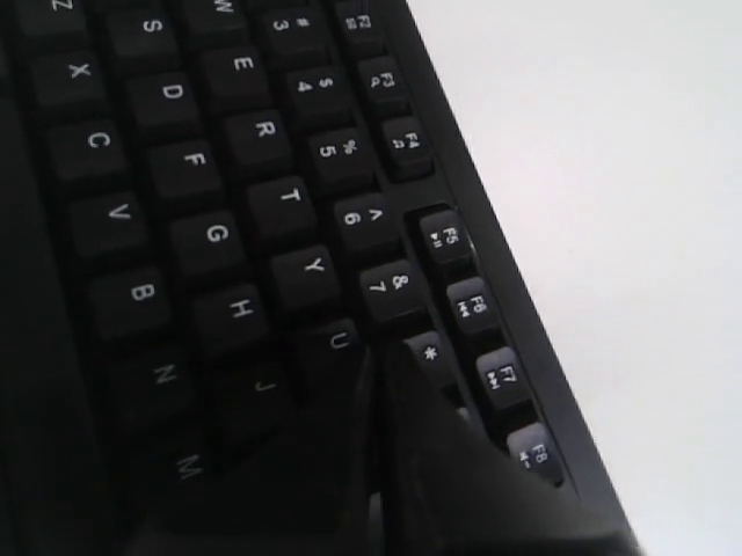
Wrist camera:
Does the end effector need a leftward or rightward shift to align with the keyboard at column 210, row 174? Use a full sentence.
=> The lateral correction needed for the keyboard at column 210, row 174 is to the left.
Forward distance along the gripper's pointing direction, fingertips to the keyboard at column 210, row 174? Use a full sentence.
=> The remaining forward travel before the fingers are even with the keyboard at column 210, row 174 is 3.5cm.
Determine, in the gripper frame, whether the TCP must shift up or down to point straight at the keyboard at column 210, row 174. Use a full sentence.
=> To aim directly at the keyboard at column 210, row 174, the end effector must shift, in its own frame, up.
